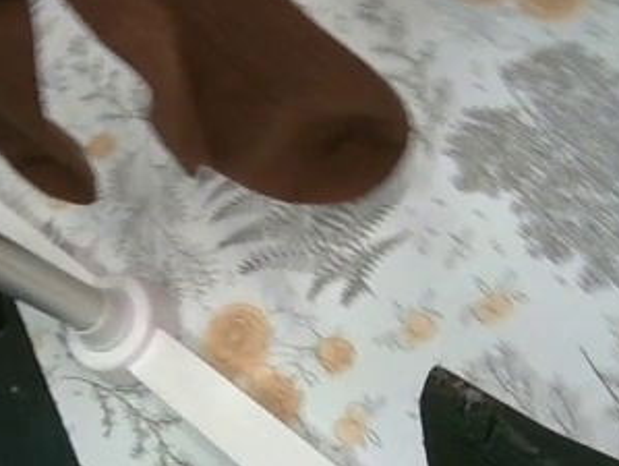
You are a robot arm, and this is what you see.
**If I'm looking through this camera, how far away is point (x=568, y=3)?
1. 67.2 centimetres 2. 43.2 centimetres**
2.

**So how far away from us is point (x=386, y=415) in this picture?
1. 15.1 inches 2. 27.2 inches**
1.

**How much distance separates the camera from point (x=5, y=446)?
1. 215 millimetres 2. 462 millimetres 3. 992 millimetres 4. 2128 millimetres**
2.

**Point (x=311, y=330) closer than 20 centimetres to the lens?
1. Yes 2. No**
2.

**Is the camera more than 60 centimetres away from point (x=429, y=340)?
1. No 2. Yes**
1.

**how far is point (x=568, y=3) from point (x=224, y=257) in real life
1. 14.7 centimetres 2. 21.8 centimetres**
2.

